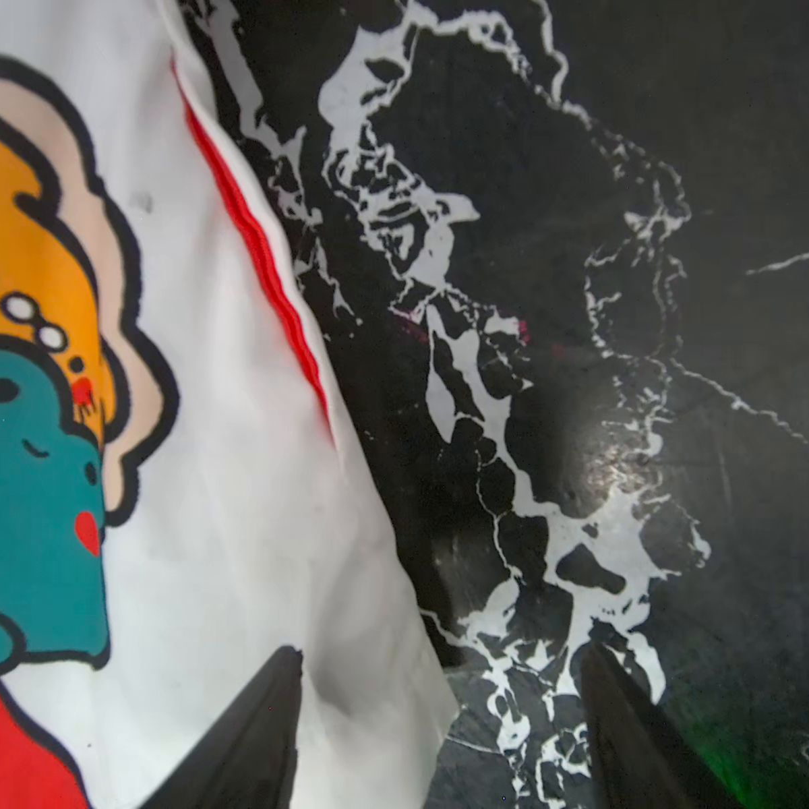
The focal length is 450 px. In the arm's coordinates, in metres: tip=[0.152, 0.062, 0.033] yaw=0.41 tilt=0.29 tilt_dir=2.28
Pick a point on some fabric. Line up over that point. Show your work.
Fabric: pixel (100, 515)
Spot straight below the gripper: (454, 598)
Error right in the image: about -0.073 m
Error up in the image: about 0.030 m
Image right, in the arm's axes = (cos(yaw), sin(yaw)) = (cos(0.41), sin(0.41)) = (0.917, 0.399)
Image up, in the arm's axes = (-sin(yaw), cos(yaw)) = (-0.399, 0.917)
Move = error right * image right + error up * image up = -0.073 * (0.917, 0.399) + 0.030 * (-0.399, 0.917) = (-0.079, -0.002) m
Goal = tip + move = (0.152, 0.062) + (-0.079, -0.002) = (0.073, 0.060) m
Length of the move = sqrt((-0.079)^2 + (-0.002)^2) = 0.079 m
Lined up to begin with (within 0.02 m)? 0.079 >= 0.02, so no
